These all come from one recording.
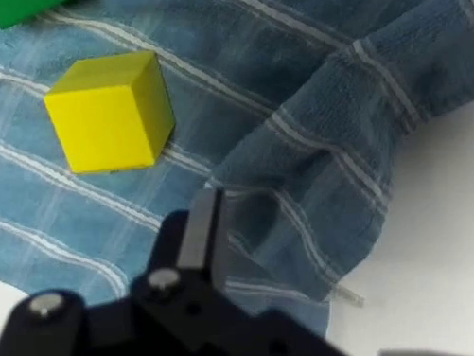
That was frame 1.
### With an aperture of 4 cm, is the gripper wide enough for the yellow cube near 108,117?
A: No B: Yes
A: No

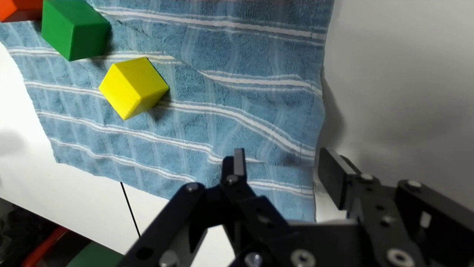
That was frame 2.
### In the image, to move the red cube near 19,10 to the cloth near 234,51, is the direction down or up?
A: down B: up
A: down

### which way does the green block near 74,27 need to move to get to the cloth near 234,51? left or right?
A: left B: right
B: right

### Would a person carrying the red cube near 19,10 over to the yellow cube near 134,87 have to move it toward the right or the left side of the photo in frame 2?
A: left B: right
B: right

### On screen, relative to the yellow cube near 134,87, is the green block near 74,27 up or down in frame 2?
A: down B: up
B: up

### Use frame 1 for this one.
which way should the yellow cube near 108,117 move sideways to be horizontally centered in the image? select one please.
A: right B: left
A: right

